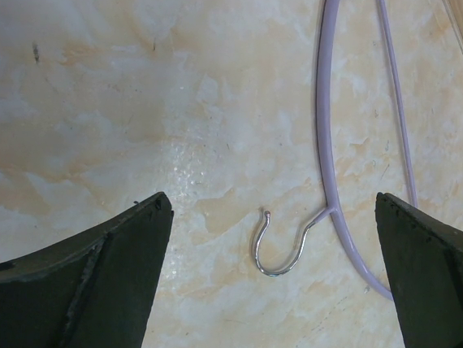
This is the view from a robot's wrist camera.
find the forward offset of the hook from the fingertips along the approach axis
Answer in inches. Digits only.

1.0

